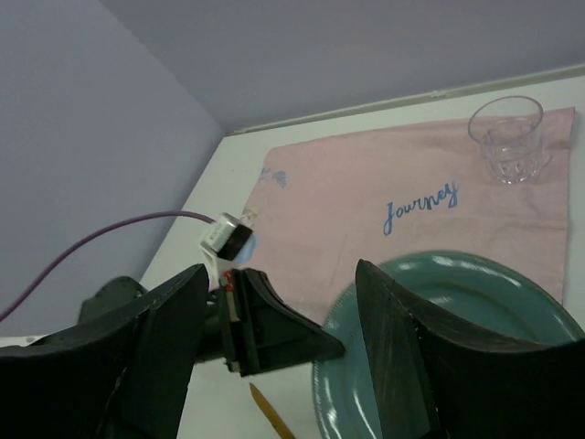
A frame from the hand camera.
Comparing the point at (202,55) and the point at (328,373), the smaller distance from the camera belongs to the point at (328,373).
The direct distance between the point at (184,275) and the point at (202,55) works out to 84 cm.
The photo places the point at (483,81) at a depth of 63 cm.
